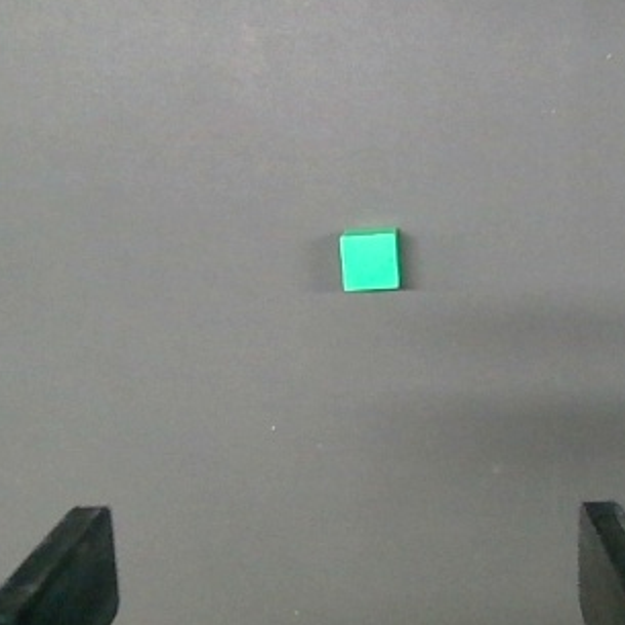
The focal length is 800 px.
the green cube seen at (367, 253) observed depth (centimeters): 52
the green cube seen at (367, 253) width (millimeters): 38
